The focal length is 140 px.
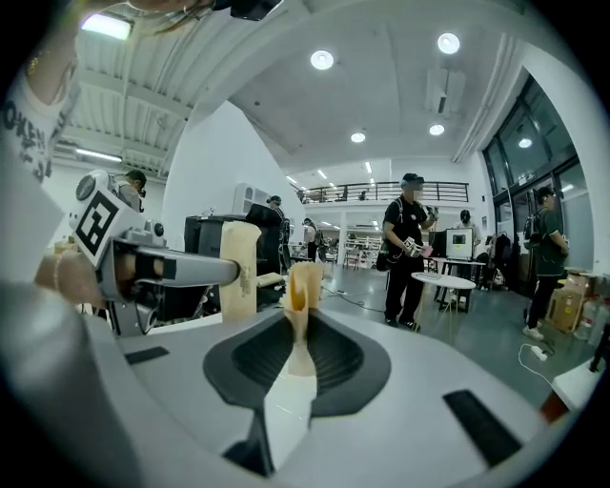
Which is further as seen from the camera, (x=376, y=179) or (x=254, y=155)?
(x=376, y=179)

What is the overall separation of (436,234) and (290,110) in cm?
601.6

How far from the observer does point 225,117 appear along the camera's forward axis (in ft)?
6.841

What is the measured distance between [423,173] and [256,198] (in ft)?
21.308

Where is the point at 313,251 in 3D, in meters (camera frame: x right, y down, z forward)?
(0.203, 0.278, 3.590)

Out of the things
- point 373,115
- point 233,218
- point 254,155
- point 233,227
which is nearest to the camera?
point 233,227

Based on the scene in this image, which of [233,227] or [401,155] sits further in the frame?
[401,155]

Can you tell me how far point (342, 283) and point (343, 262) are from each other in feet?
8.540

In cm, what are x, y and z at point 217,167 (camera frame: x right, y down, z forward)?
(-159.2, -133.2, 221.4)

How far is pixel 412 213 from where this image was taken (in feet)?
4.409

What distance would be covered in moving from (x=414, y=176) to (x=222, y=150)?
3.080 metres

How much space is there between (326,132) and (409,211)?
570.8 centimetres

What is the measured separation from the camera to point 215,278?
12.7 cm

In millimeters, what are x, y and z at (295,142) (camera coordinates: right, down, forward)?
(-430, -4622, 6002)

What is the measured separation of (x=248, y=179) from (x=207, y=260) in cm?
335.0

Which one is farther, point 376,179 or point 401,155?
point 376,179

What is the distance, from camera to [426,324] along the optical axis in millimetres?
1251

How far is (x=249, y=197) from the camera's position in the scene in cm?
274.1

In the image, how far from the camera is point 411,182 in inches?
49.92

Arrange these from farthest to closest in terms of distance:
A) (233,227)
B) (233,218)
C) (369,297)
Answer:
1. (369,297)
2. (233,218)
3. (233,227)

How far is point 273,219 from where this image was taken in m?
1.565

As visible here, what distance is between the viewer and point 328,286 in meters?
2.772

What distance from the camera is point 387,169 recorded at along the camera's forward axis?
638.7 cm
